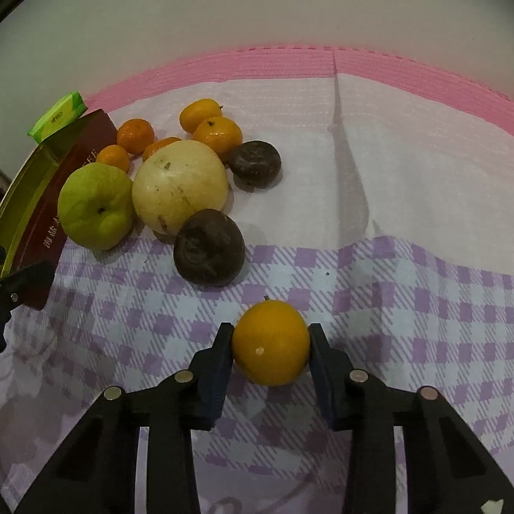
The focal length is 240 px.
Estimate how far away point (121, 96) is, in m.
0.299
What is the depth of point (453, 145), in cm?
16.3
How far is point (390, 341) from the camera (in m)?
0.098
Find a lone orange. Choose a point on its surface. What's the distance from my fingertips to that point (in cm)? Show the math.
Where the fingertips would meet: pixel (271, 334), depth ~ 12.9 cm
Lone orange: pixel (270, 342), depth ~ 9.5 cm
Ahead = object depth - fingertip depth = 9.5 - 12.9 = -3.4 cm
Right of the fingertips ~ -0.1 cm
Down from the fingertips ~ -0.6 cm
Straight-line distance = sqrt(ahead**2 + right**2 + down**2) = sqrt((-3.4)**2 + (-0.1)**2 + (-0.6)**2) = 3.5 cm
